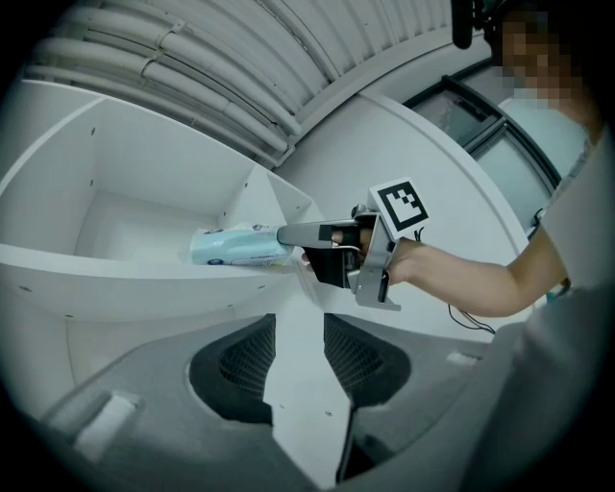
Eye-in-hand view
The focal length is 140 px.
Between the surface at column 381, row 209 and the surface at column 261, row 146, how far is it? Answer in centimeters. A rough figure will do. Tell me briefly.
About 112 centimetres, straight-line.
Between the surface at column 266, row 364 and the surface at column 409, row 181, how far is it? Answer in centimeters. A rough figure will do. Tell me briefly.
About 24 centimetres, straight-line.
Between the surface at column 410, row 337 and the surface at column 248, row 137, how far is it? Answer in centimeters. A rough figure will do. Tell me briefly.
About 119 centimetres, straight-line.
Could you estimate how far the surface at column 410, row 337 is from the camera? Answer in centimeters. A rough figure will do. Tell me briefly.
About 6 centimetres.
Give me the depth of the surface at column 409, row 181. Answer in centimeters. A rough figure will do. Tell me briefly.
Estimated at 15 centimetres.
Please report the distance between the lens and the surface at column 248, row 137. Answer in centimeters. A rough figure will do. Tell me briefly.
Roughly 83 centimetres from the viewpoint.
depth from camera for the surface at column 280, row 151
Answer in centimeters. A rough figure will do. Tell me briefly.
I'd estimate 97 centimetres.
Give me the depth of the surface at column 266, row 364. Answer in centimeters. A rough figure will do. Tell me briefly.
It's roughly 10 centimetres from the lens.
